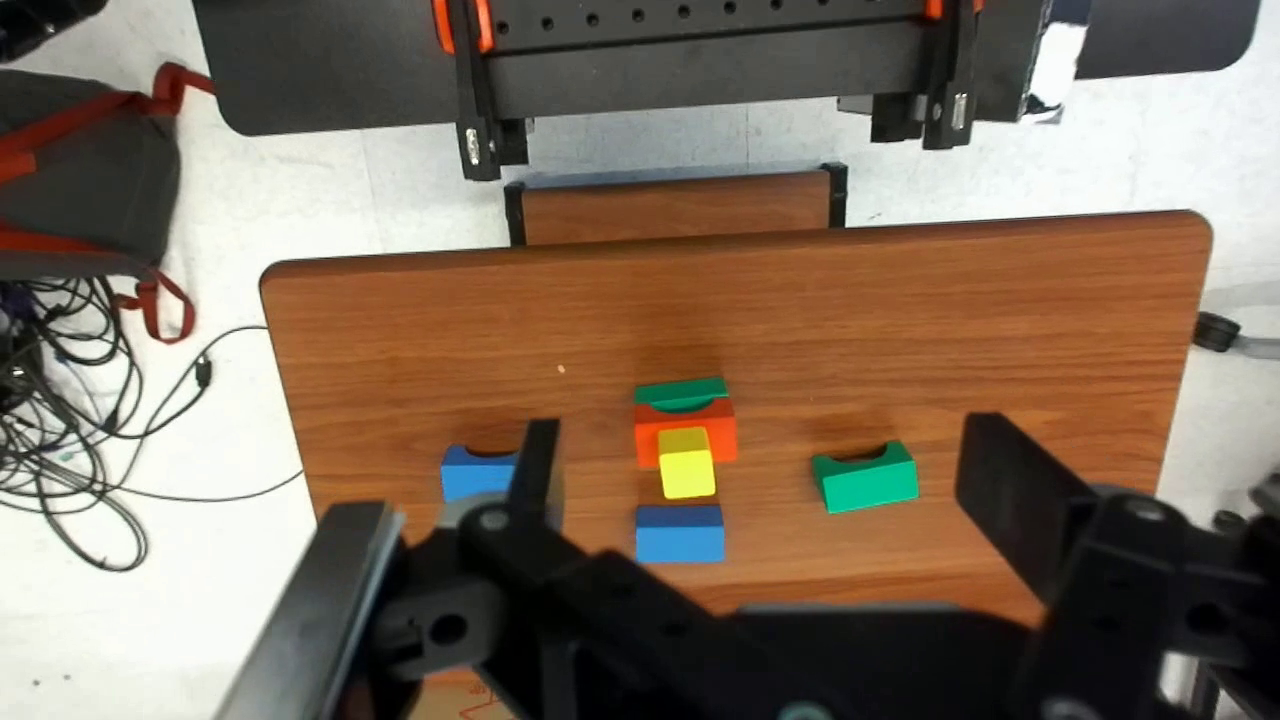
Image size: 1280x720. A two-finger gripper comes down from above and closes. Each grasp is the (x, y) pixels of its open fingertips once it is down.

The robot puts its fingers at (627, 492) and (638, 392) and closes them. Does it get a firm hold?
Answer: No

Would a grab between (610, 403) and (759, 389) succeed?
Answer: No

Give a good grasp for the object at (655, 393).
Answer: [[615, 449], [758, 440]]

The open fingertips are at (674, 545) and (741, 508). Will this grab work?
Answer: No

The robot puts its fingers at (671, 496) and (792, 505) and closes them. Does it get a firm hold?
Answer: No

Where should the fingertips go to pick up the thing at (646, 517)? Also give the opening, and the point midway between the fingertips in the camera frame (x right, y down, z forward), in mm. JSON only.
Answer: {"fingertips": [[618, 525], [741, 522]], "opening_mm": 87, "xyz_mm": [27, 114, 518]}

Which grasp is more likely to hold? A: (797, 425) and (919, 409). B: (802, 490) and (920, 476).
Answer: B

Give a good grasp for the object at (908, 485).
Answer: [[807, 489], [915, 446]]

